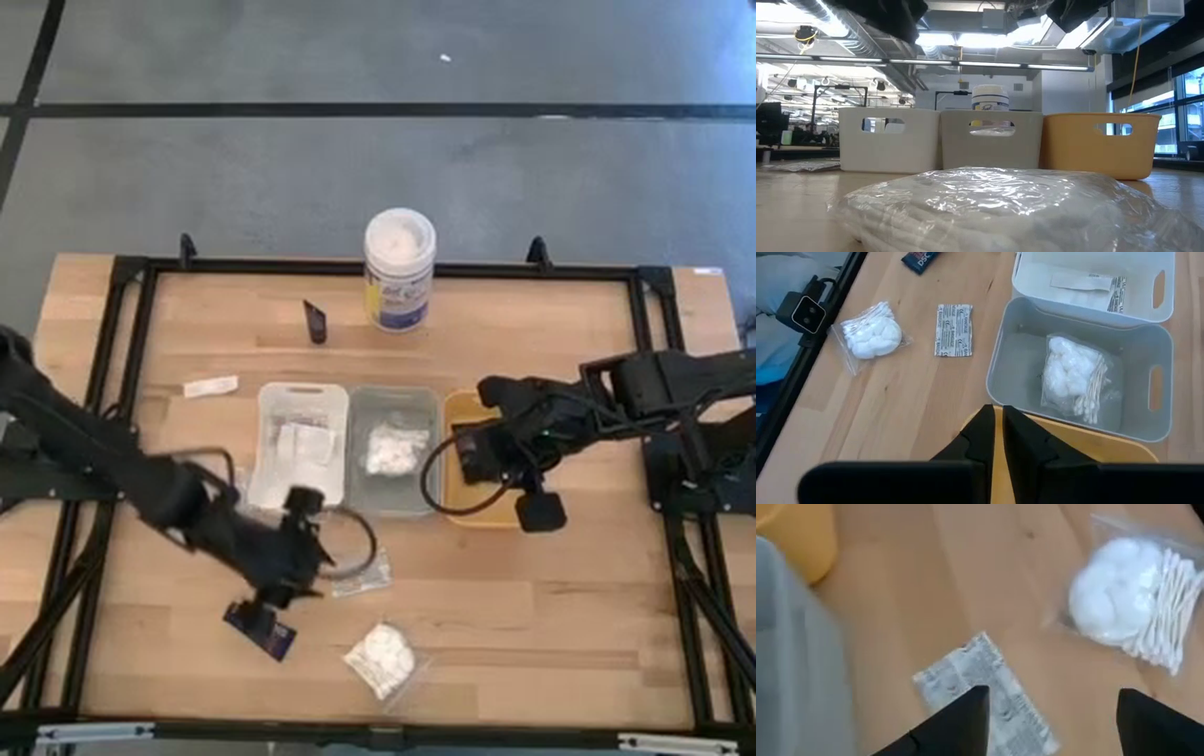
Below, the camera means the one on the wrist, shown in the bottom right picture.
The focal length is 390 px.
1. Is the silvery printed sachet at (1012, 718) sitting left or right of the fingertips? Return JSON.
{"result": "left"}
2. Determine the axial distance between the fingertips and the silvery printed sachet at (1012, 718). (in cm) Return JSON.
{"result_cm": 10.9}
